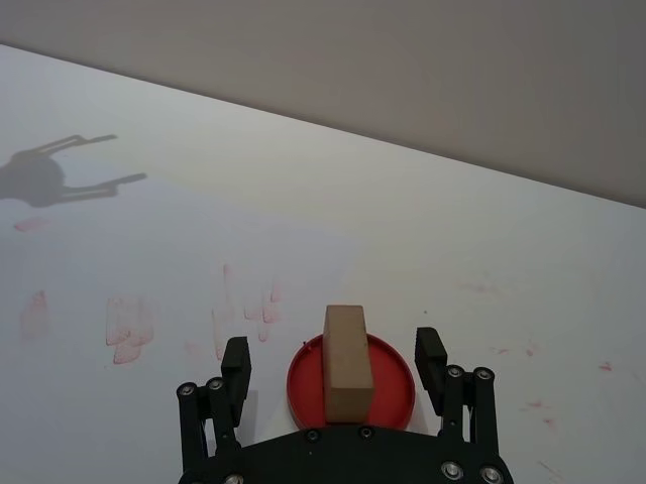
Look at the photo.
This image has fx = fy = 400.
Question: how far away is the stamp at pixel (346, 374) from point (84, 28)
Answer: approx. 58.5 centimetres

Question: The stamp at pixel (346, 374): more than 6.9 centimetres from the lens or not? Yes or no?
Answer: yes

Question: From the camera, how far is point (212, 293)?
Answer: approx. 25.2 centimetres

Question: Along the viewing direction, how far away is point (84, 28)?
Answer: approx. 51.5 centimetres

Question: Of the two, point (202, 347) and point (74, 459), which one is farther back?
Answer: point (202, 347)

